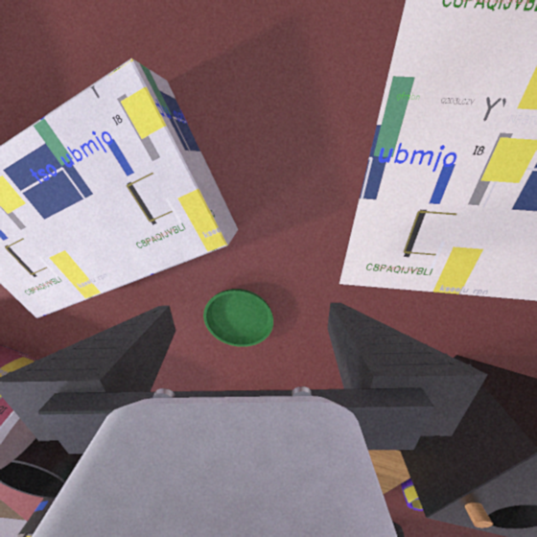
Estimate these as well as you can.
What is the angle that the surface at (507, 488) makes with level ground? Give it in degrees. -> 0°
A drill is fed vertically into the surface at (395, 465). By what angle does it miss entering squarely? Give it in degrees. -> 0°
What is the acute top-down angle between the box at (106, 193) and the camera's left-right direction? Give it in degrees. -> 22°
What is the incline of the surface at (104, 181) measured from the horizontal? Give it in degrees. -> 0°
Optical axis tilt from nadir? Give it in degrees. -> 27°
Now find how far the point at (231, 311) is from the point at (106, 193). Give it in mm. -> 102mm
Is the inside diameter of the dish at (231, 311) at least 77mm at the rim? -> no
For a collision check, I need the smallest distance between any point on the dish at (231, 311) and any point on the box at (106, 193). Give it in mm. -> 34mm
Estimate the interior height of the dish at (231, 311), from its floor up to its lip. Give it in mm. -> 6mm
